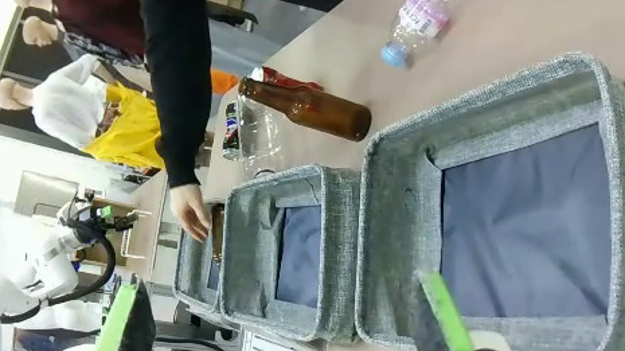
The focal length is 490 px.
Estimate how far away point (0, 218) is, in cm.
563.7
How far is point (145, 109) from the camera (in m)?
2.772
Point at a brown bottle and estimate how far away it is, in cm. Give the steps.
Location: (316, 109)
Edges: (239, 86), (369, 126)
Size in pixels = √((369 - 239)² + (126 - 86)²) = 136 px
Physical size ≈ 19.4 cm
Depth = focal length × physical size / size in pixels = 490 × 19.4 / 136 = 69.9 cm
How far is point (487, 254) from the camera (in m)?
0.439
